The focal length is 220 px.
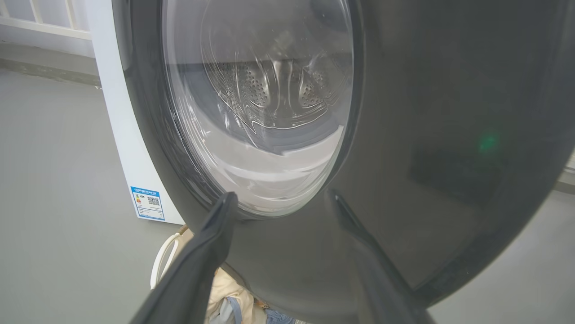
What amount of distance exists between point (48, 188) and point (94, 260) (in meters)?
0.218

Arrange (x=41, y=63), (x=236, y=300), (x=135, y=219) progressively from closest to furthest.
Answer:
(x=236, y=300) → (x=135, y=219) → (x=41, y=63)

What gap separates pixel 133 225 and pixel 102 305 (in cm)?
15.9

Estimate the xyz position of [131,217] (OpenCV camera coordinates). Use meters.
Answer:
(-0.356, 0.142, 0.500)

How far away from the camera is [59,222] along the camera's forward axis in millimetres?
446

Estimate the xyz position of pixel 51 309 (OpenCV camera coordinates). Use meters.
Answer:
(-0.399, 0.263, 0.345)

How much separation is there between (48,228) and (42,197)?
82 mm

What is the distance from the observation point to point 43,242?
0.410 m

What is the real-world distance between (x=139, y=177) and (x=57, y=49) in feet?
2.853

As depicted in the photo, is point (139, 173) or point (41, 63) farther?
point (41, 63)

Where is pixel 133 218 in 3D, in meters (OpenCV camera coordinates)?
(-0.350, 0.144, 0.499)

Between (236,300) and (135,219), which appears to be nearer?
(236,300)

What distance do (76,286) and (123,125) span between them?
0.310 metres

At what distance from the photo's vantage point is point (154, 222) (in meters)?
0.502

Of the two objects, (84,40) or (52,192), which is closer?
(52,192)

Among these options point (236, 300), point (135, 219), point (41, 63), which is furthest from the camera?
point (41, 63)

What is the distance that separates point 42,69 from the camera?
75.9cm

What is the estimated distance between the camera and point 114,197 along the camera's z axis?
1.706ft

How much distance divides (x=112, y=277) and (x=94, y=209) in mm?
172

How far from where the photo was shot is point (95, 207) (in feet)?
1.616

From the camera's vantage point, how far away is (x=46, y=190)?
476mm

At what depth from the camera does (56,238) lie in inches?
16.68

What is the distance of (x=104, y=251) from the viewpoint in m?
0.438
